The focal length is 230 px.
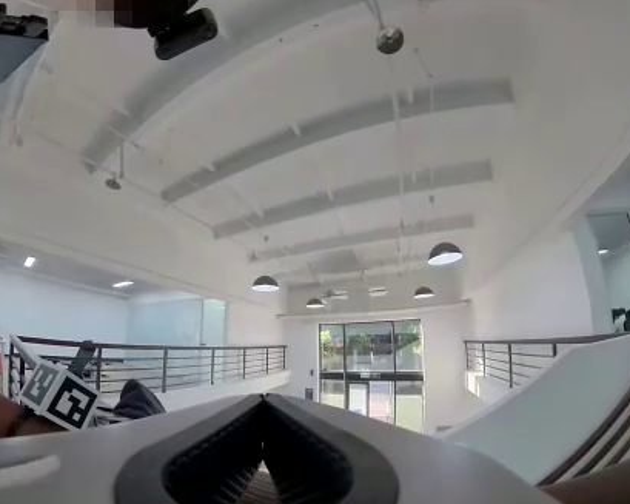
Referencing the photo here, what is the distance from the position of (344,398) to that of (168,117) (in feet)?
25.14

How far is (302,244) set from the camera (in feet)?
17.75

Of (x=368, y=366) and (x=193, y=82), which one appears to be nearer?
(x=193, y=82)

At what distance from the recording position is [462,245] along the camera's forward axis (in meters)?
5.28

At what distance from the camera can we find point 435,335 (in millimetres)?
6201

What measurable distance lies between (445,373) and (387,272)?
3284 millimetres

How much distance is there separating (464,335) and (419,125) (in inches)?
223.70

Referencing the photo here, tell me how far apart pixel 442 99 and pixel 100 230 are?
15.193 feet

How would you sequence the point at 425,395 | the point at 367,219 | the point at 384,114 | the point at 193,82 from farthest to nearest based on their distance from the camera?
the point at 425,395 → the point at 367,219 → the point at 384,114 → the point at 193,82

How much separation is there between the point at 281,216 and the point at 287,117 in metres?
1.93

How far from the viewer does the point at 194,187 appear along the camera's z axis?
3.32 metres

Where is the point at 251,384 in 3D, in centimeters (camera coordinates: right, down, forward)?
(-143.9, 318.9, 490.6)

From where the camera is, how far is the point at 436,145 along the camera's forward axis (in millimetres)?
3021

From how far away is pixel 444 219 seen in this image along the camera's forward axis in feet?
15.12

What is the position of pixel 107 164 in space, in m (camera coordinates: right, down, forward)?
(-2.569, -1.249, 2.229)

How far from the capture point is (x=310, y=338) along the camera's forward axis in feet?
22.58

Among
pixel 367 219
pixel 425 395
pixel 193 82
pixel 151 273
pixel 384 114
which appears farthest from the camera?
pixel 425 395

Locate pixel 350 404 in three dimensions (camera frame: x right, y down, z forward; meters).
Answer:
(1.239, 4.528, 6.245)

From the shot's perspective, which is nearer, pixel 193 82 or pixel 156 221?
pixel 193 82

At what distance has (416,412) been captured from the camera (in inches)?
224.39

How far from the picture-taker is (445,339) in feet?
19.91

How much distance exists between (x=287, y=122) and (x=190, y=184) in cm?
179.7

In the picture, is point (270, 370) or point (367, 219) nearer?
point (367, 219)
